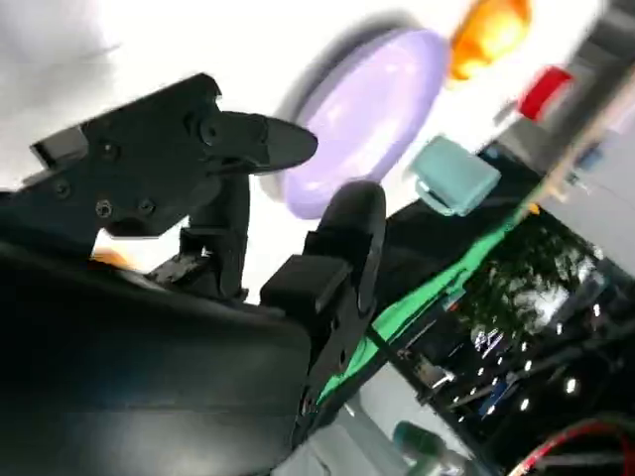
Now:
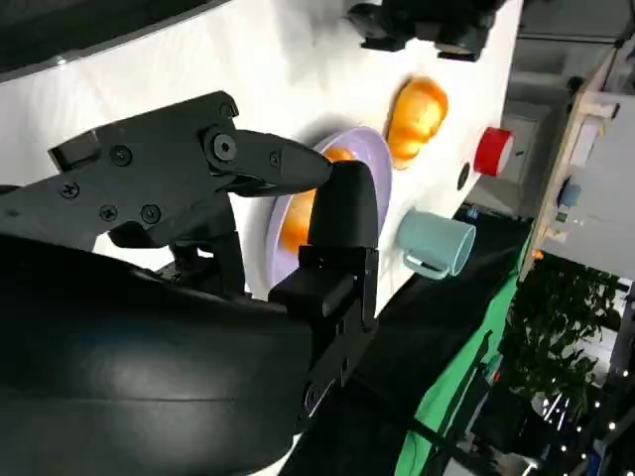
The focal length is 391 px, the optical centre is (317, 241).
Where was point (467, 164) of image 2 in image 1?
[514, 101]
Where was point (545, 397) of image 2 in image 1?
[483, 330]
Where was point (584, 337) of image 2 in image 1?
[541, 292]
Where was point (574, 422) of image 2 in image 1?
[499, 356]
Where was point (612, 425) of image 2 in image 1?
[529, 364]
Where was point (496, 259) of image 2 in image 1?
[497, 204]
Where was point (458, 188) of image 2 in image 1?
[494, 126]
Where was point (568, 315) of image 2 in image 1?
[534, 269]
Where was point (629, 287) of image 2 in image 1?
[599, 260]
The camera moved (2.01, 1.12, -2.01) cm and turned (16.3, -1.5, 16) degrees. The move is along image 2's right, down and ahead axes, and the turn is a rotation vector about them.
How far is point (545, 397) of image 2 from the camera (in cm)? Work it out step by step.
In image 1: (483, 330)
Lens distortion: small
Corrected for the turn = (483, 330) rotated by (-16.3, 1.5, -16) degrees = (548, 400)
Shift in x = 548 − 545 = 3 px, too small to triangulate
Depth ≈ 388.5 cm
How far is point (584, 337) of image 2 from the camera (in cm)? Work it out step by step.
In image 1: (541, 292)
Lens distortion: small
Corrected for the turn = (541, 292) rotated by (-16.3, 1.5, -16) degrees = (590, 340)
Shift in x = 590 − 584 = 6 px, too small to triangulate
Depth ≈ 396.5 cm
